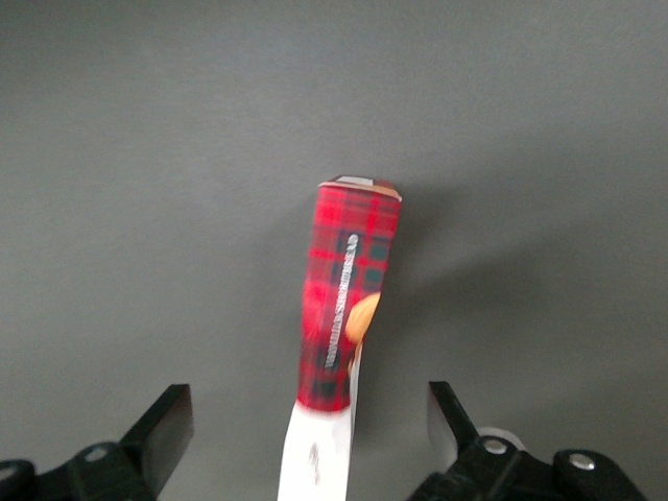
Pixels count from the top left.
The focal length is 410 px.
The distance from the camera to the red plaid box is 19 cm.
